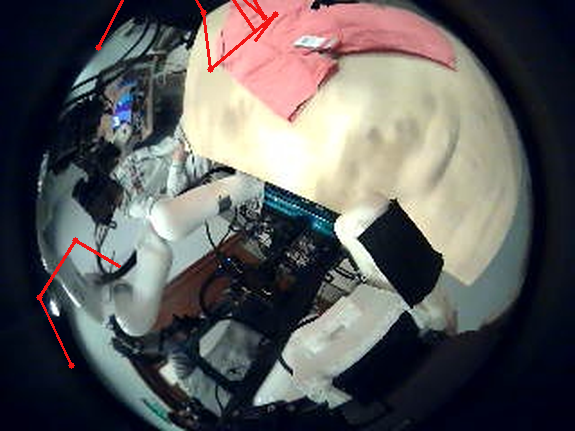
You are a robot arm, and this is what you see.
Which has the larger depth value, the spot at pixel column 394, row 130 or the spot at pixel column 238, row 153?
The spot at pixel column 238, row 153.
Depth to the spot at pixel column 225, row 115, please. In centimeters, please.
~34.1 cm.
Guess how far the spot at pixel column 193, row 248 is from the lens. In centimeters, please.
~149.6 cm.
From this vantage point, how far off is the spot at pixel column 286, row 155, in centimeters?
~30.4 cm.
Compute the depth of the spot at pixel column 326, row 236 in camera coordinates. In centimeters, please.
~40.0 cm.
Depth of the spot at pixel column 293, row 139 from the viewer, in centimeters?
~27.7 cm.
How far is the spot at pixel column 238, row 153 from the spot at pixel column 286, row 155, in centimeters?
~17.1 cm.
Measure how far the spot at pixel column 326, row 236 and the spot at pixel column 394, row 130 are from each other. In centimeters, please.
~32.3 cm.
